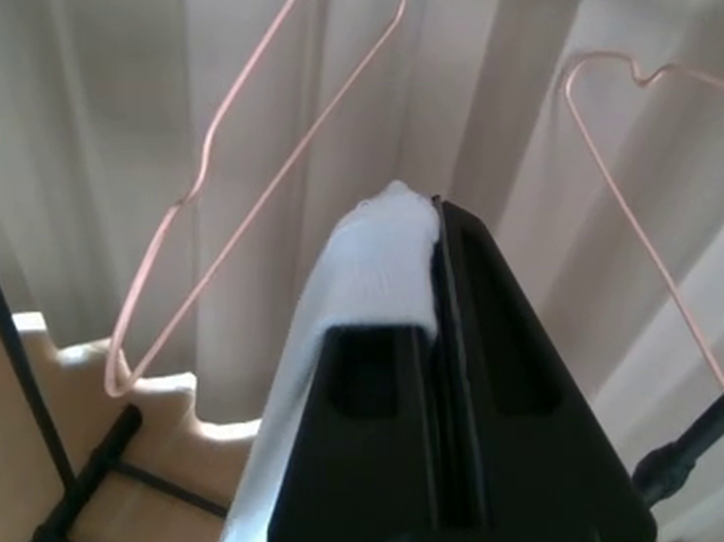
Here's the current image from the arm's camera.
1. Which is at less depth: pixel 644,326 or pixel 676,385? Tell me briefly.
Pixel 644,326 is nearer.
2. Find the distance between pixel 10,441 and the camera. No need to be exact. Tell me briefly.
1288 mm or so.
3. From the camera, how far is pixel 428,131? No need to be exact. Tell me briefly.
Somewhere near 715 mm.
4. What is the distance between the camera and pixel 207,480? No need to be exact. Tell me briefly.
The camera is 1289 mm from pixel 207,480.
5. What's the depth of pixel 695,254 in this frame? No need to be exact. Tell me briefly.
Looks like 636 mm.
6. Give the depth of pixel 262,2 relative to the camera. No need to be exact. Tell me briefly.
Somewhere near 646 mm.
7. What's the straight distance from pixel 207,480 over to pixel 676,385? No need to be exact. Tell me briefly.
approx 892 mm
